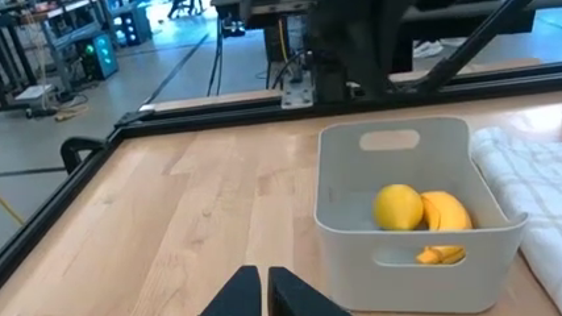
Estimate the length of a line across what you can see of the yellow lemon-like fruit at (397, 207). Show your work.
Real span ≈ 4.2 cm
Edge pixels: (373, 207), (423, 207)
Span in the image = 423 - 373 = 50 px
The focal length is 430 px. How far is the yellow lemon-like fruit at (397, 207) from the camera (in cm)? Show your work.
Depth = focal length * real span / span in the image = 430 * 4.2 / 50 = 36.1 cm
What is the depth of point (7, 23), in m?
3.791
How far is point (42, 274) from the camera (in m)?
0.444
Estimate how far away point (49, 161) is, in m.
2.954
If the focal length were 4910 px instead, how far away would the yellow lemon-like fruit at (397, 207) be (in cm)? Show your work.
Depth = focal length * real span / span in the image = 4910 * 4.2 / 50 = 412.4 cm
